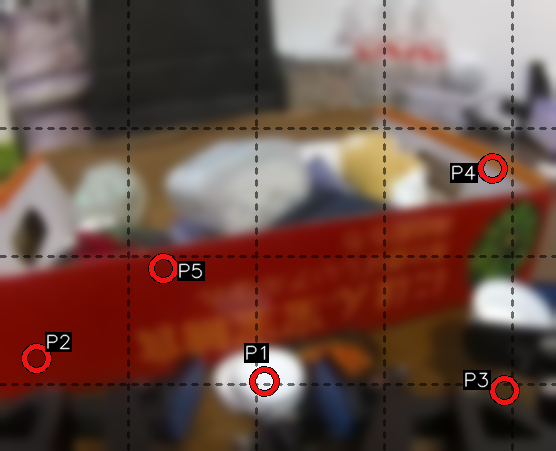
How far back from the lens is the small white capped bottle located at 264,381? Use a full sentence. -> From the viewpoint of this photo, the small white capped bottle located at 264,381 is 6.2 in away.
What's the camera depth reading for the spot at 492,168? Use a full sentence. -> Measured from the camera, the spot at 492,168 is 10.2 in away.
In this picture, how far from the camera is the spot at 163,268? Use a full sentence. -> From where the picture was taken, the spot at 163,268 is about 6.1 in away.
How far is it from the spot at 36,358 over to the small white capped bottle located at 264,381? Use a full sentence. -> The segment joining the spot at 36,358 and the small white capped bottle located at 264,381 has a length of 4.1 in.
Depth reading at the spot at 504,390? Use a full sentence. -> The estimated depth of the spot at 504,390 from the camera is 6.6 in.
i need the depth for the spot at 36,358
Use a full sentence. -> From the look of it, the spot at 36,358 is 6.1 in from the camera.
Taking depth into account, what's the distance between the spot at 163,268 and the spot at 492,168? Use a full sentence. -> The straight-line distance between the spot at 163,268 and the spot at 492,168 is 9.0 in.
